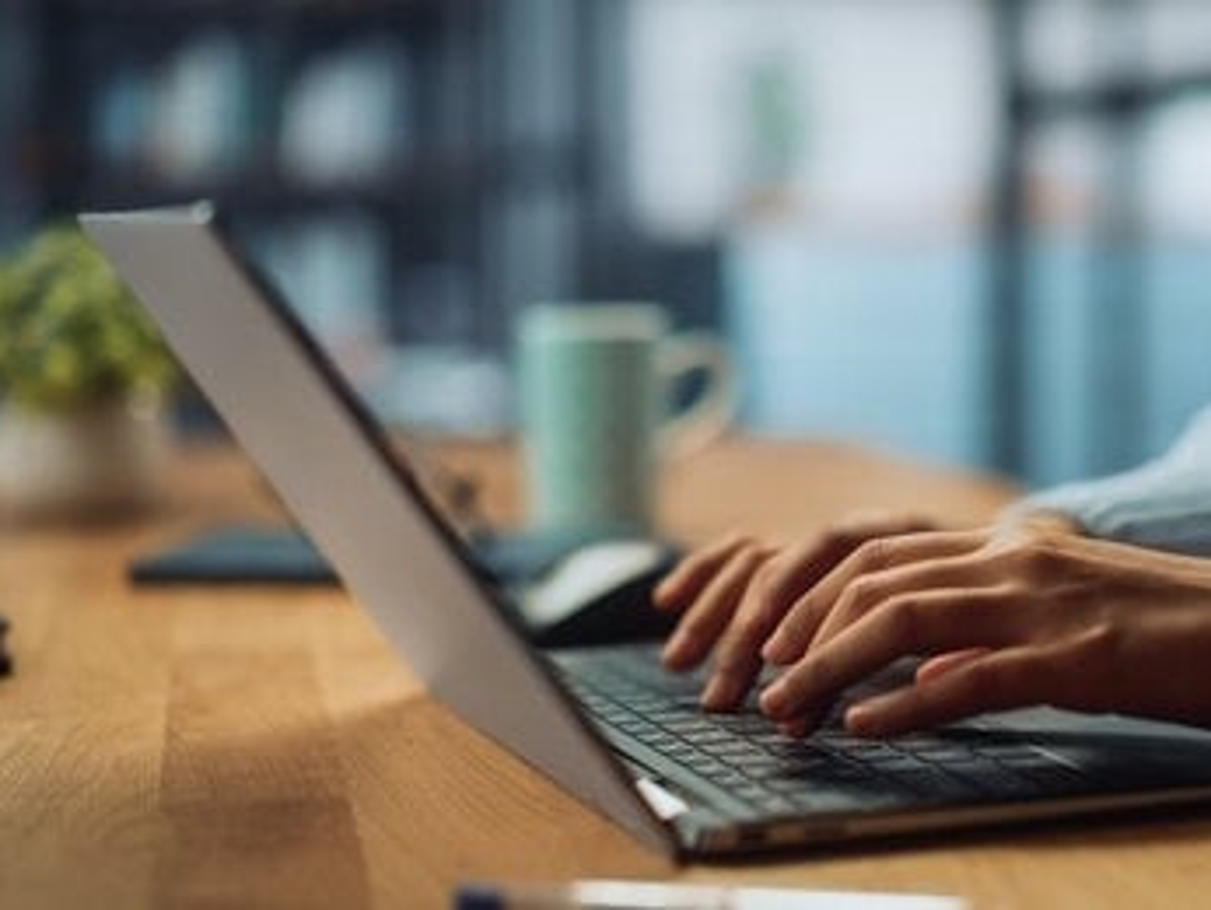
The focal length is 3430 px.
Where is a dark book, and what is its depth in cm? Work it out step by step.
Location: (313, 568)
Edges: (127, 568), (582, 540)
Size in the image = √((582 − 127)² + (568 − 540)²) = 456 px
Actual size ≈ 19.7 cm
Distance from the camera = focal length × actual size ÷ size in the image = 3430 × 19.7 ÷ 456 = 148.2 cm
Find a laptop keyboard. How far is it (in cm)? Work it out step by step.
Location: (785, 761)
Edges: (568, 684), (1072, 789)
Size in the image = √((1072 − 568)² + (789 − 684)²) = 515 px
Actual size ≈ 14.9 cm
Distance from the camera = focal length × actual size ÷ size in the image = 3430 × 14.9 ÷ 515 = 99.2 cm
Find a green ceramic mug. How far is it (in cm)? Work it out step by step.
Location: (610, 411)
Edges: (558, 526), (659, 306)
Size in the image = √((659 − 558)² + (526 − 306)²) = 242 px
Actual size ≈ 11.3 cm
Distance from the camera = focal length × actual size ÷ size in the image = 3430 × 11.3 ÷ 242 = 160.2 cm
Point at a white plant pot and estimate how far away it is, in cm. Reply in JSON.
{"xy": [78, 460], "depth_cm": 172.0}
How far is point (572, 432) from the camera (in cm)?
160.1
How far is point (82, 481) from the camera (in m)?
1.716
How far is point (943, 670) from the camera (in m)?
0.996
